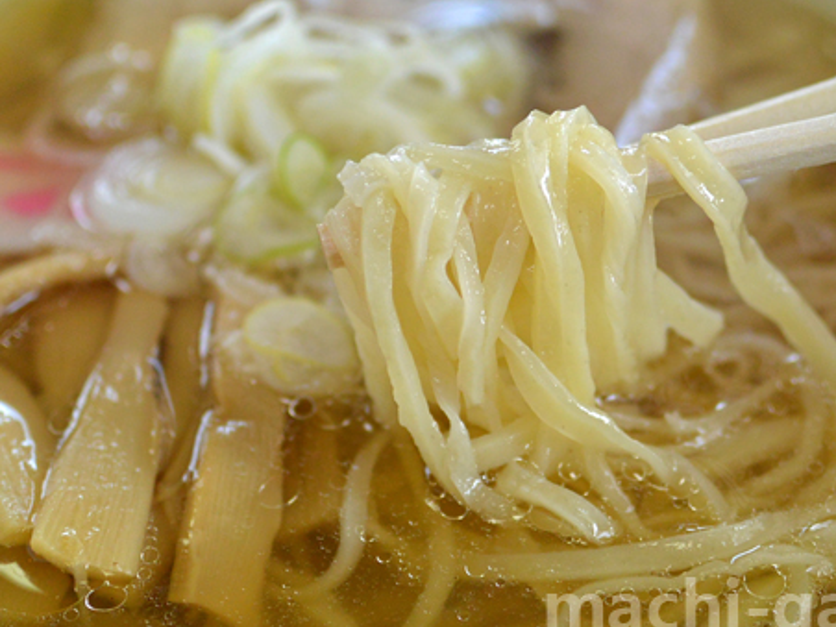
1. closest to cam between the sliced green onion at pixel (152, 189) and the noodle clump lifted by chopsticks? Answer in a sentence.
The noodle clump lifted by chopsticks sits closer.
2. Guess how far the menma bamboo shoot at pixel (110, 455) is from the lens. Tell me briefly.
Approximately 7 in.
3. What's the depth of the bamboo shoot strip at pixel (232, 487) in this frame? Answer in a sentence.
I'd estimate 7 in.
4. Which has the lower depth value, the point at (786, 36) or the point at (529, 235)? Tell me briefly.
Closer: the point at (529, 235)
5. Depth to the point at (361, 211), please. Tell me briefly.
7 in.
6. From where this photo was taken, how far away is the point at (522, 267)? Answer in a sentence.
Its depth is about 7 in.
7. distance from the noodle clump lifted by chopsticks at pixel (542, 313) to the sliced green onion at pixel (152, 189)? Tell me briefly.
About 3 in.
